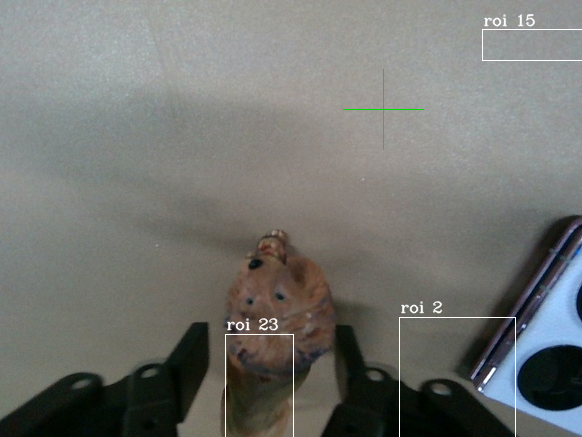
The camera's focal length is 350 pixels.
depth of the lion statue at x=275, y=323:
88 mm
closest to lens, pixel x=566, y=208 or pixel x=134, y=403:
pixel x=134, y=403
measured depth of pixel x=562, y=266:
134 mm
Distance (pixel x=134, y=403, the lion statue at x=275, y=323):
49 mm
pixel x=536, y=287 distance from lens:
144 mm
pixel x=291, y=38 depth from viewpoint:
133 mm
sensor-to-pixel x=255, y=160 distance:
146 mm
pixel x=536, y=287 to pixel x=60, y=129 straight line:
213 mm
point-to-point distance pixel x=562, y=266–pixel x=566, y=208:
23 mm
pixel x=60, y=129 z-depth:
152 mm
